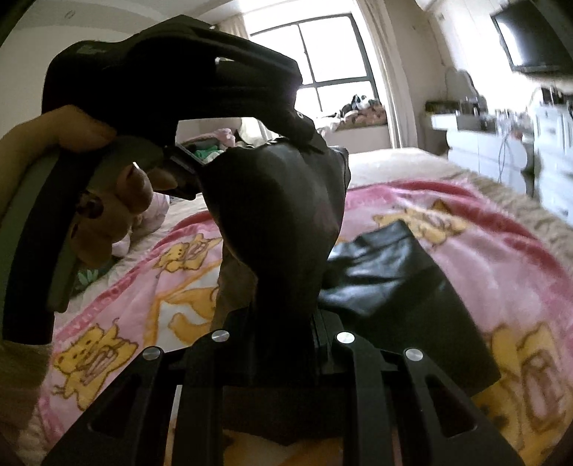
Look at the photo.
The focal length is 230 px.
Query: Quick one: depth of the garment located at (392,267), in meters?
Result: approx. 0.239 m
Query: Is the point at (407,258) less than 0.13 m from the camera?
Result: no
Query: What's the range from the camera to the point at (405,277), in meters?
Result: approx. 0.220 m
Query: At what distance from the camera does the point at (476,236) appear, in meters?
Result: approx. 0.288 m
